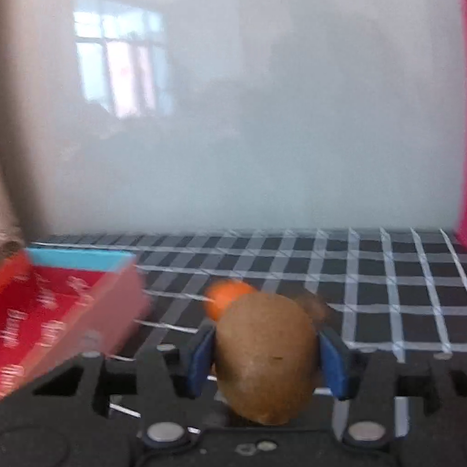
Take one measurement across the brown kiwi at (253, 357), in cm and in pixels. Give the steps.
Physical size: about 3.8 cm
Edges: (215, 355), (317, 361)
Size in the image = sqrt((317 - 215)^2 + (361 - 355)^2) = 102 px
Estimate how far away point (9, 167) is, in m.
0.543
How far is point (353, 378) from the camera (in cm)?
9.4
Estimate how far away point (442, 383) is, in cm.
7.1
